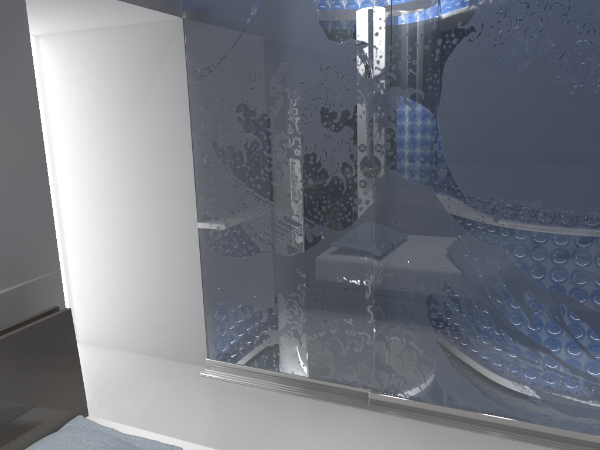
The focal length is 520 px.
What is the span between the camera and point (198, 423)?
2582 millimetres

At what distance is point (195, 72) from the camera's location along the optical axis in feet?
9.00

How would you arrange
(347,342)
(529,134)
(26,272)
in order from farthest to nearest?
(347,342) > (529,134) > (26,272)

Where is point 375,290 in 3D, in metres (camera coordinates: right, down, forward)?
(0.37, 0.32, 2.56)

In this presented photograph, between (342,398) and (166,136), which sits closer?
(342,398)

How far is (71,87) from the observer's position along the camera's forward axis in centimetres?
313

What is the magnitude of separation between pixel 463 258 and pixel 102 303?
7.59 feet

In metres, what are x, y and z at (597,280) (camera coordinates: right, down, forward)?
(1.23, 0.23, 2.15)

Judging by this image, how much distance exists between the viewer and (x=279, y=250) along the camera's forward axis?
276 cm

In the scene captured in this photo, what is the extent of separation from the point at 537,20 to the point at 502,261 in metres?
1.00

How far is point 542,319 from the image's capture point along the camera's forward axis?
2270 mm

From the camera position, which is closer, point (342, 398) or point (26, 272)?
point (26, 272)

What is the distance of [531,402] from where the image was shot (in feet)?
7.75

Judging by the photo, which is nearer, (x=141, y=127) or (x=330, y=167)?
(x=330, y=167)

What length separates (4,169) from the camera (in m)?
1.86

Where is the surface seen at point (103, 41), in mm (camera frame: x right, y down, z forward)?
(-1123, -1046, 2969)

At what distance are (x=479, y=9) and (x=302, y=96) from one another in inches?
34.2

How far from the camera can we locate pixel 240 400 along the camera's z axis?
2.78 metres

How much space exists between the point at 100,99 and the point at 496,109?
2.20m

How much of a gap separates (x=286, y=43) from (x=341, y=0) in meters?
0.33

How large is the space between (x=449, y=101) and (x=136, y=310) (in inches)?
88.6

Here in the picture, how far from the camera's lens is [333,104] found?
248 cm

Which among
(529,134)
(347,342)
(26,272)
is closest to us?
(26,272)
